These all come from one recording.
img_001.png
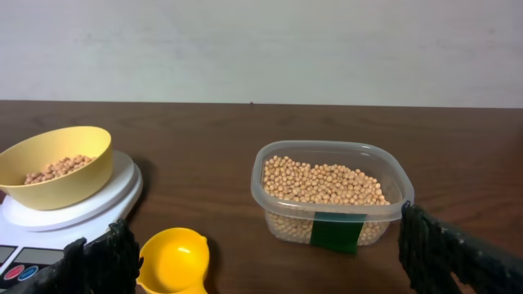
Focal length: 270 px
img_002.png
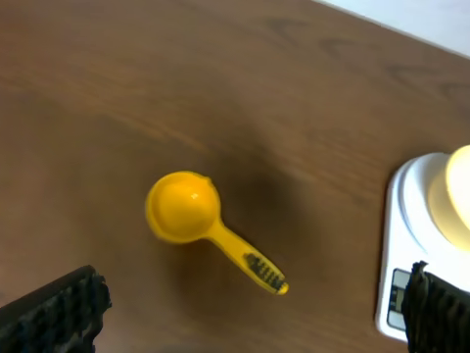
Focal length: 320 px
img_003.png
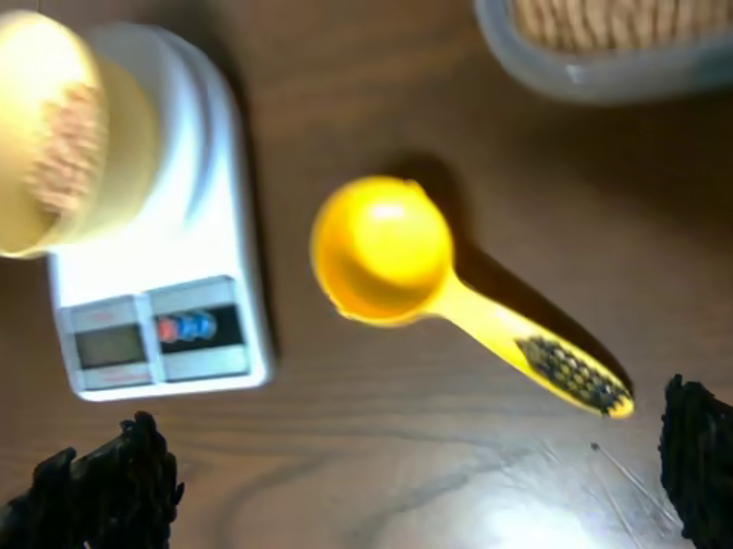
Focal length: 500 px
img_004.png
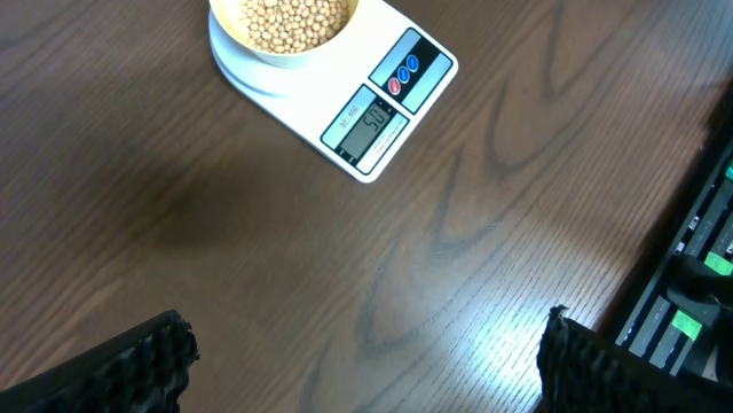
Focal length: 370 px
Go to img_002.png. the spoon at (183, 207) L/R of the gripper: left
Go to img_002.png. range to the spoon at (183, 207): 309 mm
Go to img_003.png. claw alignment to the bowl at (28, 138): 213 mm to the left, then 25 mm up
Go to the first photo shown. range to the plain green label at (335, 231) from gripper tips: 179 mm
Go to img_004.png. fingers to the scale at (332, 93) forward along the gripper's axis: 280 mm
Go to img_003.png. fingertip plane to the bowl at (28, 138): 214 mm
